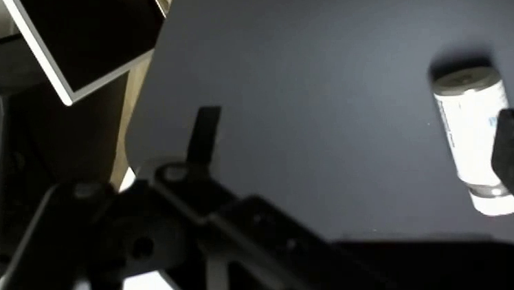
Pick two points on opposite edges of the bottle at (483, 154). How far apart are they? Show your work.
Real size ≈ 11.2 cm
Opposite edges: (463, 69), (498, 215)
Apparent size = √((498 - 463)² + (215 - 69)²) = 150 px
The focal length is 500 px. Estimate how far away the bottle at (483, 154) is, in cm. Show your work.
Depth = focal length × real size / apparent size = 500 × 11.2 / 150 = 37.3 cm
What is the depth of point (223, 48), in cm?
45.8
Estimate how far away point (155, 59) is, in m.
0.477
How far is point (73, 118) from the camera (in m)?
1.149
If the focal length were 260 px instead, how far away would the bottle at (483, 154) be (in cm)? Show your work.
Depth = focal length × real size / apparent size = 260 × 11.2 / 150 = 19.4 cm
